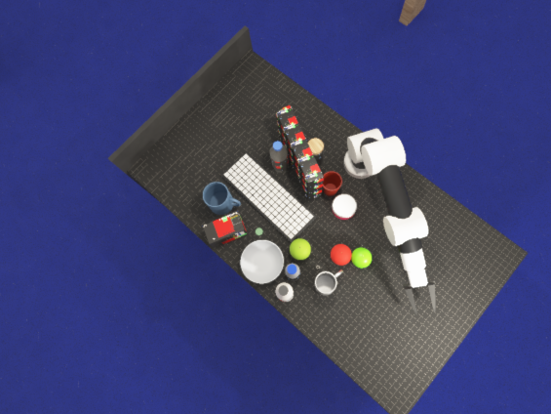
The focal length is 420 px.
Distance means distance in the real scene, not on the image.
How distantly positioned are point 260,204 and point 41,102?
1.82m

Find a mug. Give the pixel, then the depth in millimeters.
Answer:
(217, 197), 1494 millimeters

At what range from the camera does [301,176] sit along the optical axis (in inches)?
53.92

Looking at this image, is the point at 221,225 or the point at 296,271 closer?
the point at 296,271

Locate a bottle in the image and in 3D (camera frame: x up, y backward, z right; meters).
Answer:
(279,157), at (0.164, -1.384, 0.013)

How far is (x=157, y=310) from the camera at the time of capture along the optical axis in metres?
2.11

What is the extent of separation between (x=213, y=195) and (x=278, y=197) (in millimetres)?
237

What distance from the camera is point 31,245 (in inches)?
88.70

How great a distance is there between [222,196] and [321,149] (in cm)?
39.1

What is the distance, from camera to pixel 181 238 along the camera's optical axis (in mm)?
2204

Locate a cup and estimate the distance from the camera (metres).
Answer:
(332,183), 1.472 metres

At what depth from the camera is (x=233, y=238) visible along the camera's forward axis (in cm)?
143.5

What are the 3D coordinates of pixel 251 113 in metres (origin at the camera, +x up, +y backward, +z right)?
(0.355, -1.579, -0.093)

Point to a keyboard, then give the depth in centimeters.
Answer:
(268, 196), 146.7 centimeters

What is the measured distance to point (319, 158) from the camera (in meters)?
1.43

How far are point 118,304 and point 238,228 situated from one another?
1097mm

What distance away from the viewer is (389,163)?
116.7cm

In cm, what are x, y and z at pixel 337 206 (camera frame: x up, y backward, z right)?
(0.2, -142.2, 21.3)

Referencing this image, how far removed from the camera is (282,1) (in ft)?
8.43

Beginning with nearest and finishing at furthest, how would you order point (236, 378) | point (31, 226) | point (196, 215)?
point (196, 215) < point (236, 378) < point (31, 226)

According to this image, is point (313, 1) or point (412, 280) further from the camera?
point (313, 1)
